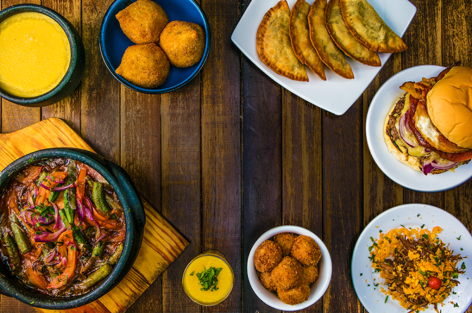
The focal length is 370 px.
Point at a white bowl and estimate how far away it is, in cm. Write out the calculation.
Pixel: (315, 286)
Edges: (247, 274), (332, 268)
Span in the image = √((332 − 247)² + (274 − 268)²) = 85 px
True span ≈ 14.0 cm
Distance from the camera = focal length × true span / span in the image = 370 × 14.0 / 85 = 60.9 cm
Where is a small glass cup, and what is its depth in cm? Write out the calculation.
Pixel: (196, 287)
Edges: (201, 305), (215, 250)
Span in the image = √((215 − 201)² + (305 − 250)²) = 57 px
True span ≈ 9.2 cm
Distance from the camera = focal length × true span / span in the image = 370 × 9.2 / 57 = 59.7 cm
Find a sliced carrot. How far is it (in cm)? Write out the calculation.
Pixel: (66, 271)
Edges: (56, 288), (76, 251)
Span in the image = √((76 − 56)² + (288 − 251)²) = 42 px
True span ≈ 5.8 cm
Distance from the camera = focal length × true span / span in the image = 370 × 5.8 / 42 = 51.1 cm
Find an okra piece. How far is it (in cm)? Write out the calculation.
Pixel: (12, 251)
Edges: (6, 232), (17, 271)
Span in the image = √((17 − 6)² + (271 − 232)²) = 41 px
True span ≈ 5.6 cm
Distance from the camera = focal length × true span / span in the image = 370 × 5.6 / 41 = 50.5 cm
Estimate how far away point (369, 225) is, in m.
0.643
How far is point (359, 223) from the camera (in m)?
0.670
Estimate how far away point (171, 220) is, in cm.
65.0
